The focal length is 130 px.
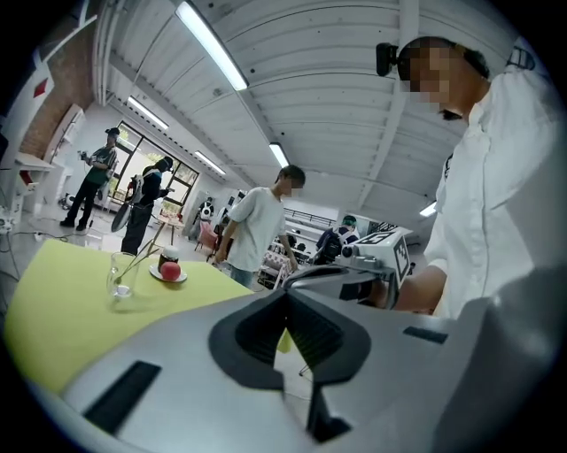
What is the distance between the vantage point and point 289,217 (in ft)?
14.31

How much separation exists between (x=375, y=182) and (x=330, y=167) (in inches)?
36.82

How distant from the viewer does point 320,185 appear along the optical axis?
3.34m

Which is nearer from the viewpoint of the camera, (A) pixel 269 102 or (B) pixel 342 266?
(B) pixel 342 266

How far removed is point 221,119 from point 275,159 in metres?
1.44

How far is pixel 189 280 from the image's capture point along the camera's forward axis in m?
0.44

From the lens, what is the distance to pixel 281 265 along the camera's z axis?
104.68 inches

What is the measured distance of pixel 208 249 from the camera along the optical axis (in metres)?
3.66

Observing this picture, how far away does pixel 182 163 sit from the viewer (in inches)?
155.61

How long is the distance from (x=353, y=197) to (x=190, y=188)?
5.63m

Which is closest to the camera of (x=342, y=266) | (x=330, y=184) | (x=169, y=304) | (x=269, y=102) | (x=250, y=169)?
(x=342, y=266)

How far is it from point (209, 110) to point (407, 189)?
402.6 centimetres

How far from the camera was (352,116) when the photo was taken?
1339 millimetres

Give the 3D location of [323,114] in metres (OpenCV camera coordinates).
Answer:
(0.544, -1.498, 1.477)

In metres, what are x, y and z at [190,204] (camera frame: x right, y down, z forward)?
(-3.383, -0.726, 4.267)

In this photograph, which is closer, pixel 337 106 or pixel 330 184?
pixel 337 106

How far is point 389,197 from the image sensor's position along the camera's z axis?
2.62 m
